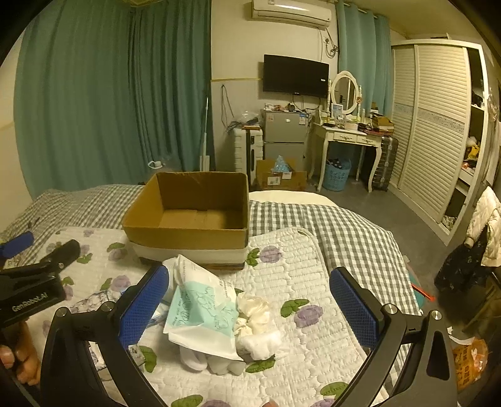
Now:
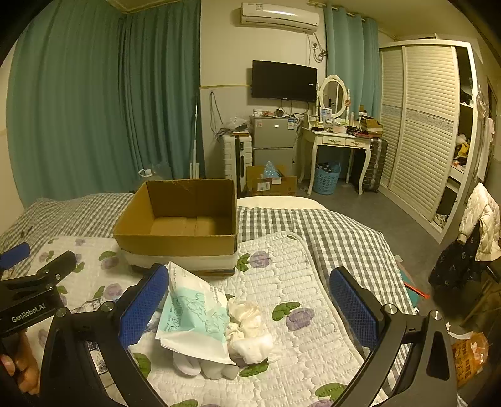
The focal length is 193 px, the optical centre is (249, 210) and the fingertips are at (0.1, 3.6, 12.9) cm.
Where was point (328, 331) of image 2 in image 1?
[336, 330]
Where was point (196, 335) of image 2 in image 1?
[204, 330]
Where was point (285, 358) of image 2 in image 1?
[292, 356]
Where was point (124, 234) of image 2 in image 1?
[133, 226]
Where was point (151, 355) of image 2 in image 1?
[157, 349]
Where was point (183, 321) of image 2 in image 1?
[192, 315]
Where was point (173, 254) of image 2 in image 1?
[182, 247]
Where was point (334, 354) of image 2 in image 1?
[341, 353]
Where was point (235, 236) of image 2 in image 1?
[246, 230]
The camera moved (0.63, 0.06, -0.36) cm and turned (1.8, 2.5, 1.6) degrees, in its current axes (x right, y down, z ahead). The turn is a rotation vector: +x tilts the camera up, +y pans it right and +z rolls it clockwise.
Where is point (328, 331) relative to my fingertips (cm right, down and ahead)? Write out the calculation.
Match in image 1: (336, 330)
Lens distortion: too large to triangulate
Estimated depth ≈ 24.0 cm
Right of the camera ≈ 12.4 cm
Down from the camera ≈ 19.0 cm
Offset = (right, down, depth) - fingertips = (12.4, 19.0, 24.0) - (0.1, 3.6, 12.9) = (12.3, 15.4, 11.1) cm
Would the fingertips close on that exact spot? no
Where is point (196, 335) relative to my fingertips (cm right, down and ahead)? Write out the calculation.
Match in image 1: (204, 330)
Lens distortion: too large to triangulate
Estimated depth ≈ 18.2 cm
Right of the camera ≈ -6.1 cm
Down from the camera ≈ 14.4 cm
Offset = (right, down, depth) - fingertips = (-6.1, 14.4, 18.2) - (0.1, 3.6, 12.9) = (-6.2, 10.8, 5.3) cm
Would the fingertips close on that exact spot? no
